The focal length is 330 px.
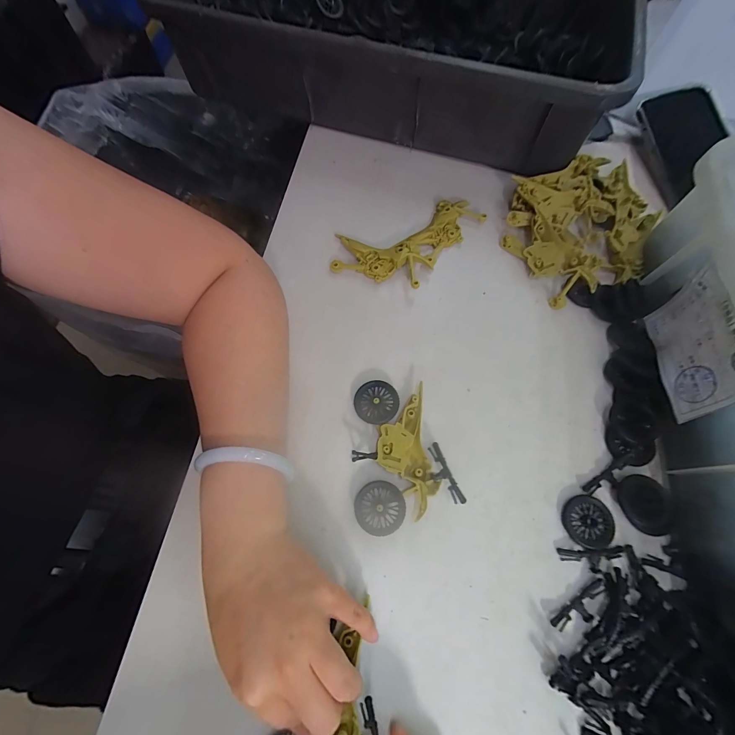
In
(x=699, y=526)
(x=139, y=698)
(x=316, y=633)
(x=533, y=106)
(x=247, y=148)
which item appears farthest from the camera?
(x=247, y=148)

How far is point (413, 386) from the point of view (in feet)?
0.948

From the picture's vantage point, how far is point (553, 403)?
29.3cm

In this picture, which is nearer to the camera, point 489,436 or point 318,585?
point 318,585

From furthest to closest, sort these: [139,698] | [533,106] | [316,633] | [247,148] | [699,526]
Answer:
[247,148] > [533,106] > [699,526] > [139,698] > [316,633]

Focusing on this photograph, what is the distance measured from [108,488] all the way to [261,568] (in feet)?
0.671

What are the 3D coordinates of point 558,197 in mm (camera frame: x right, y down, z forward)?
(196, -175, 345)

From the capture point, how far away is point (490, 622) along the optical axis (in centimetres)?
23.5

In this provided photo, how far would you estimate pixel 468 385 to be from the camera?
298mm

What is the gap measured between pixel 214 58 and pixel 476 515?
52.7 centimetres

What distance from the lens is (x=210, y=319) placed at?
0.227 meters

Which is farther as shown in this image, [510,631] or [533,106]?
[533,106]

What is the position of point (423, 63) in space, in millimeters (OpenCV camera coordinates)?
(50, -272, 301)

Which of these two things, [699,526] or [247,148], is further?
[247,148]

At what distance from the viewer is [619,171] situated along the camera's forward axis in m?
0.366

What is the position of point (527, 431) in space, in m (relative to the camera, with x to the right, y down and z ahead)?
(0.136, 0.055, 0.284)

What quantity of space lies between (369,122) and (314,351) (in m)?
0.274

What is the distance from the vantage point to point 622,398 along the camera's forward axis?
28.8 centimetres

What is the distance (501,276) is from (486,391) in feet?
0.419

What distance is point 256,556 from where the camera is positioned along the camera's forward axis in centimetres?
19.8

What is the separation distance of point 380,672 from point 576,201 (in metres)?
0.444

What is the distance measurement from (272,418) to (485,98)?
0.344 meters

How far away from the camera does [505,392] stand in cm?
29.7
